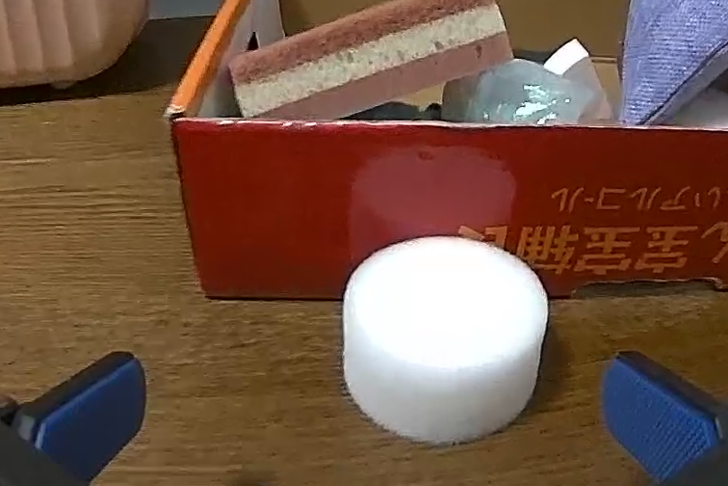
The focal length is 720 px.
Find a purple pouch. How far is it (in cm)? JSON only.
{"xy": [689, 19], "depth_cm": 24.9}
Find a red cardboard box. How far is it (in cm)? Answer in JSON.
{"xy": [574, 212], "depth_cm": 22.3}
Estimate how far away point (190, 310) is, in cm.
24.0
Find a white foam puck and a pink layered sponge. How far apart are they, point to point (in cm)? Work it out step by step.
White foam puck: pixel (444, 337), depth ≈ 18.7 cm
Pink layered sponge: pixel (372, 63), depth ≈ 24.7 cm
Difference in the image plane ≈ 8.4 cm
Depth difference = 24.7 − 18.7 = 6.0 cm
Straight-line distance = √(difference in the image plane² + depth difference²) = √(8.4² + 6.0²) = 10.3 cm
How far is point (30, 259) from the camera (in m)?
0.26
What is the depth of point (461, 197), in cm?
21.9
